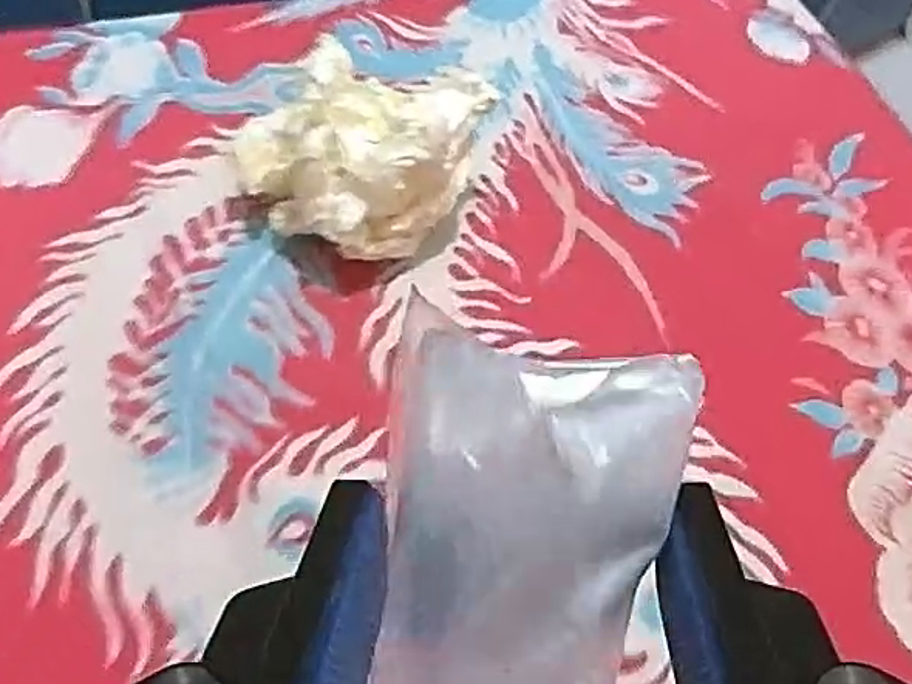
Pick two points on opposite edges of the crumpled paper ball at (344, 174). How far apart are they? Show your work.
True span ≈ 4.3 cm
Endpoints: (323, 245), (375, 76)
Span in pixels = √((375 − 323)² + (245 − 76)²) = 177 px
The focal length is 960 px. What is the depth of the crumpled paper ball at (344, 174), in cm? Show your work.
Depth = focal length × true span ÷ span in pixels = 960 × 4.3 ÷ 177 = 23.3 cm
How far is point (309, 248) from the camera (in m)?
0.247
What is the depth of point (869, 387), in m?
0.243
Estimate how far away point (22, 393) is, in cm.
20.3
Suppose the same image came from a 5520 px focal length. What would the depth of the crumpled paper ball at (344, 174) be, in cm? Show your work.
Depth = focal length × true span ÷ span in pixels = 5520 × 4.3 ÷ 177 = 134.1 cm
